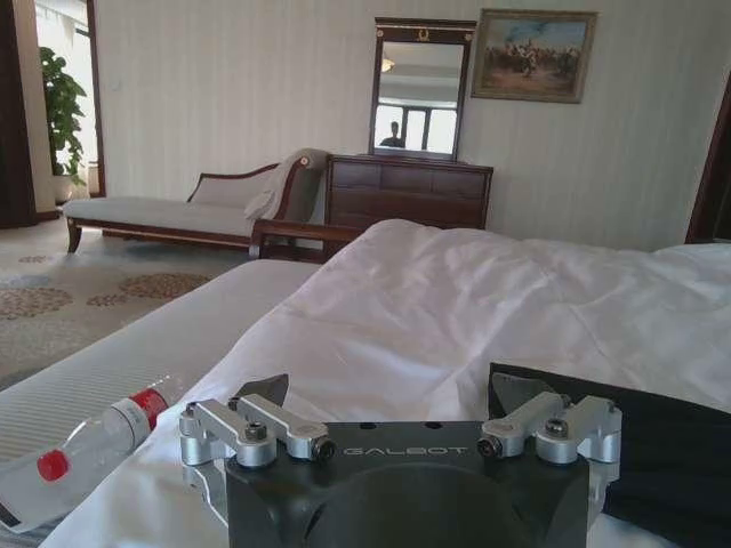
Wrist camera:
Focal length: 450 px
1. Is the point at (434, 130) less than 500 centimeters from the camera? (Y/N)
Y.
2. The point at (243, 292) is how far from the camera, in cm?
133.2 centimeters.
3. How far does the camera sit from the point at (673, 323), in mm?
752 millimeters.
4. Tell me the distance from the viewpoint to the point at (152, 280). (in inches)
112.3 inches.
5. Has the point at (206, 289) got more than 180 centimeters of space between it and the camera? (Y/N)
N.
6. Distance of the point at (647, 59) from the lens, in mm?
3171 millimeters.
